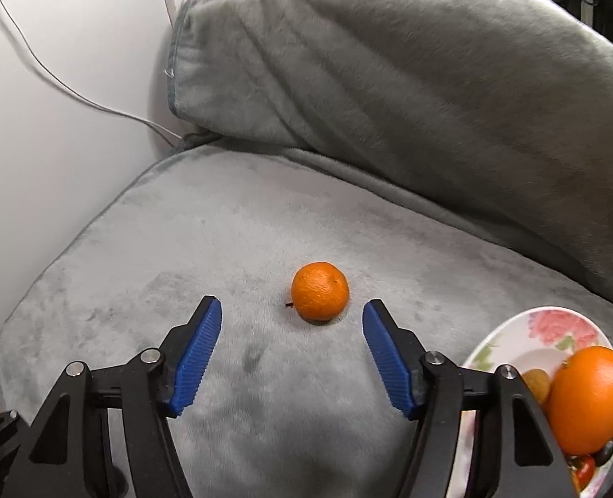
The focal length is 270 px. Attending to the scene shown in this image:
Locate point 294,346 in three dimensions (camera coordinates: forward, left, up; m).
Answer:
(0.168, 0.007, -0.062)

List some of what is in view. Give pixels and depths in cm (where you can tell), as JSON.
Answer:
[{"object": "thick folded grey blanket", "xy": [398, 86], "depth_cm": 15.9}, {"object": "white wall", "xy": [22, 152]}, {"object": "tangerine", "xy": [319, 291], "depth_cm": 16.0}, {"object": "loose cable", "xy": [79, 96]}, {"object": "flowered plate", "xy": [510, 329], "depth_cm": 12.4}]

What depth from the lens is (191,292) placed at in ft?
0.652

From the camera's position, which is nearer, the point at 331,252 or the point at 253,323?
the point at 253,323

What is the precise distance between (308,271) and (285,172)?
0.146 m

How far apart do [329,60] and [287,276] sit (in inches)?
6.72

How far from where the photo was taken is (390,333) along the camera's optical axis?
90 millimetres

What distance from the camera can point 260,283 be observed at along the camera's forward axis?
19.9 centimetres

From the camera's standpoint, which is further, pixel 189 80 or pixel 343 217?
pixel 189 80

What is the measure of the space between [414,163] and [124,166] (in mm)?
347

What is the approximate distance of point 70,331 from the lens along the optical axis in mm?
174

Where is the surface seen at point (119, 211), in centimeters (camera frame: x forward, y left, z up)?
(27.5, 22.9, 4.3)

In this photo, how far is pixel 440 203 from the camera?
223mm

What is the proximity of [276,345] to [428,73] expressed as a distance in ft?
0.669

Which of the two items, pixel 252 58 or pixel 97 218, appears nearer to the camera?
pixel 252 58

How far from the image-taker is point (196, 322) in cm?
9.2

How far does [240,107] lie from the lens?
27.1 centimetres

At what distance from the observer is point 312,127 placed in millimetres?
247
